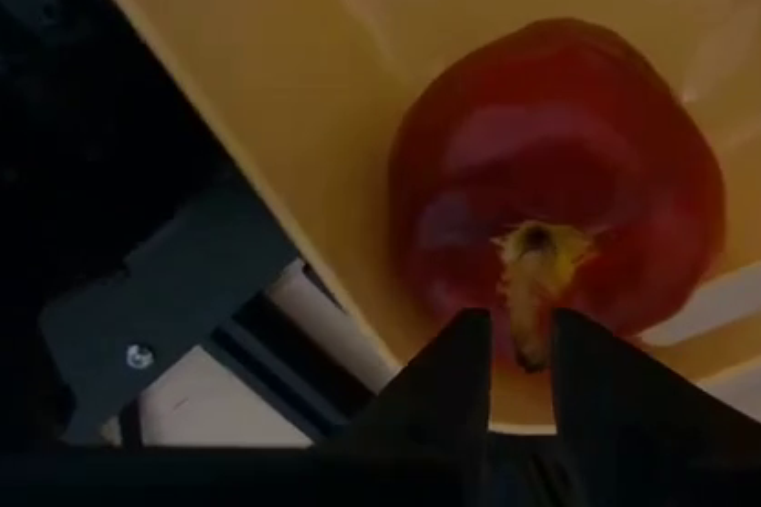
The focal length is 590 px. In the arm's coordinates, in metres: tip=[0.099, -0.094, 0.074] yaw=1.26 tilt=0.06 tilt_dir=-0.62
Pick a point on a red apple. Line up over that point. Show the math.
Red apple: pixel (555, 172)
Going straight down, the gripper lands at: (521, 306)
Error right in the picture ≈ 0.005 m
Error up in the picture ≈ 0.028 m
Picture right, in the arm's axes = (cos(yaw), sin(yaw)) = (cos(1.26), sin(1.26)) = (0.306, 0.952)
Picture up, in the arm's axes = (-sin(yaw), cos(yaw)) = (-0.952, 0.306)
Move = error right · picture right + error up · picture up = 0.005 · (0.306, 0.952) + 0.028 · (-0.952, 0.306) = (-0.025, 0.013) m
Target = tip + move = (0.099, -0.094) + (-0.025, 0.013) = (0.074, -0.081) m
Length of the move = √((-0.025)² + 0.013²) = 0.028 m
Lined up before the move (within 0.02 m)? 0.028 ≥ 0.02, so no
